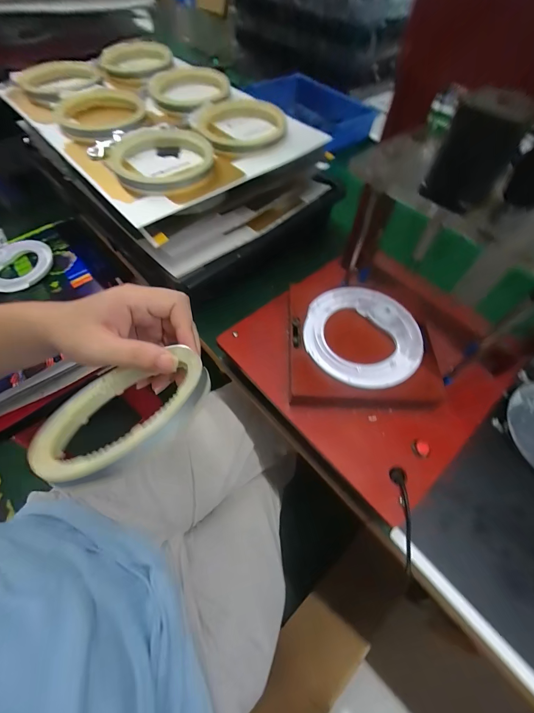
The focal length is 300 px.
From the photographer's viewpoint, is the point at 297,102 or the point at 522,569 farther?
the point at 297,102

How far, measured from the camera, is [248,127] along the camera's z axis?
46.3 centimetres

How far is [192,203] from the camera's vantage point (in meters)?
0.35

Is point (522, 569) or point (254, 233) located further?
point (254, 233)

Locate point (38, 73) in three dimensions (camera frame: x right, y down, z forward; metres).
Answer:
(-0.386, -0.479, 0.516)

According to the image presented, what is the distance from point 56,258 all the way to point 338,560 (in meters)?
0.91

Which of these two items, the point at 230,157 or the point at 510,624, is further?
the point at 230,157

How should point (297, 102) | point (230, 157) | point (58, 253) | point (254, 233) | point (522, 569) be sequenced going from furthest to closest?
point (297, 102) > point (58, 253) > point (254, 233) > point (230, 157) > point (522, 569)

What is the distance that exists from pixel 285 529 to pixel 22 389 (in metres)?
0.62

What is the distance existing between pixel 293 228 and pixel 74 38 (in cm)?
58.0

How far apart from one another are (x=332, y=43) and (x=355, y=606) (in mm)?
1344

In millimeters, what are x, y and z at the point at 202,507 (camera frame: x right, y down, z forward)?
(-97, 228, 461)

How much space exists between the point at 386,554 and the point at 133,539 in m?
0.56

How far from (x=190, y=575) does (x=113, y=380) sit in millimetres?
288

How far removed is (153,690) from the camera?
0.29 m

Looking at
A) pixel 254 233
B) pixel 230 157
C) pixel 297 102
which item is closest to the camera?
pixel 230 157

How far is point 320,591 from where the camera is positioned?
2.223ft

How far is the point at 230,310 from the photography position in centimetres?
44.7

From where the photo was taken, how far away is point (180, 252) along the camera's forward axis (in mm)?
401

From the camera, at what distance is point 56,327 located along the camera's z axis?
262 millimetres

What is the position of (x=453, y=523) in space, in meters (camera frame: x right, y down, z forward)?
(0.196, 0.176, 0.321)

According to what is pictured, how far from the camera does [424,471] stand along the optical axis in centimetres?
30.7

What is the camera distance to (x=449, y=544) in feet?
1.02
